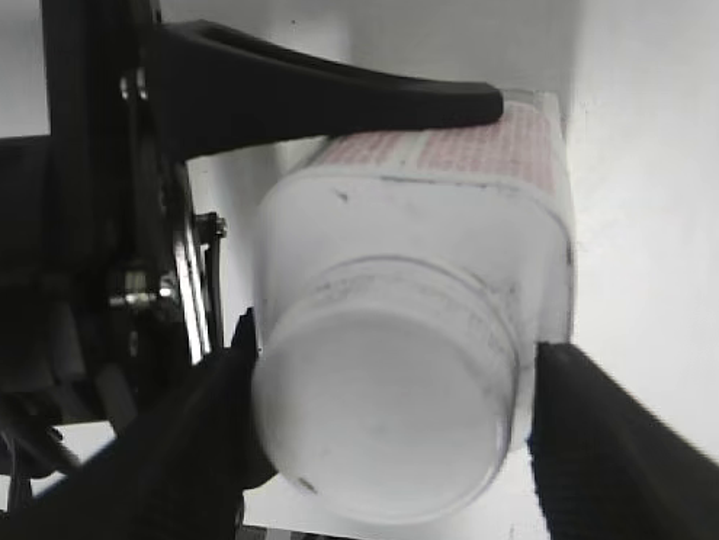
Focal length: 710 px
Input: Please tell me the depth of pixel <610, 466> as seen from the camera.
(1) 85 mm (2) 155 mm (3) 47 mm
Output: (1) 85 mm
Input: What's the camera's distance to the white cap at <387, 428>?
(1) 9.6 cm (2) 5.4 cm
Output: (1) 9.6 cm
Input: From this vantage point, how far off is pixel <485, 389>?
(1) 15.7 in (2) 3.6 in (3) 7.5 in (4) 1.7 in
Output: (2) 3.6 in
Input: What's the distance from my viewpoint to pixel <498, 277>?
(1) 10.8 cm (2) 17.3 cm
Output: (1) 10.8 cm
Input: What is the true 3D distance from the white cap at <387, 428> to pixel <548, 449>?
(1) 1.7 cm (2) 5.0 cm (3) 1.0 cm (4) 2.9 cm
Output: (4) 2.9 cm
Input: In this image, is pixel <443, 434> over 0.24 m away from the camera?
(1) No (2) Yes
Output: (1) No
